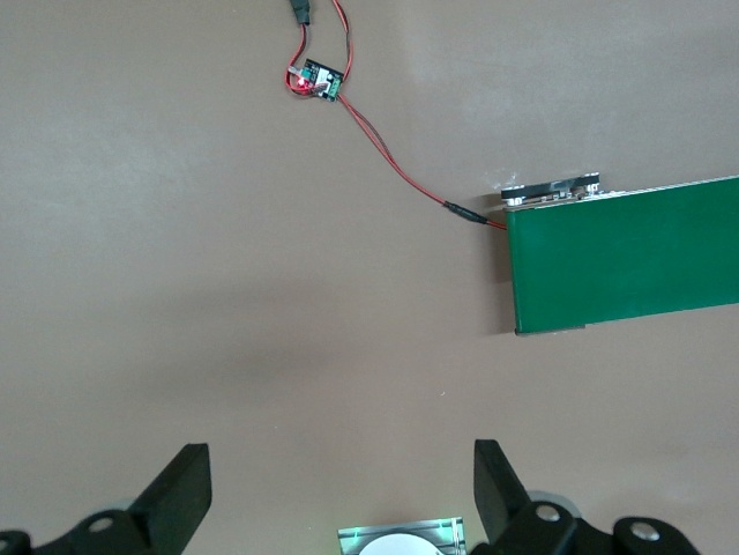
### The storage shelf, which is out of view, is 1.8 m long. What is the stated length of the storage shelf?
The storage shelf is stated to be 1.8 m long.

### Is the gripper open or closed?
The gripper is open, with a wide gap between its two fingers.

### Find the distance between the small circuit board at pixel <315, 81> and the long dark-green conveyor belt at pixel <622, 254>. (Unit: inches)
16.5 in

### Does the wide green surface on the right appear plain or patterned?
Plain, solid green

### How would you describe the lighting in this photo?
The lighting is soft and fairly even, with faint shadows on the surface.

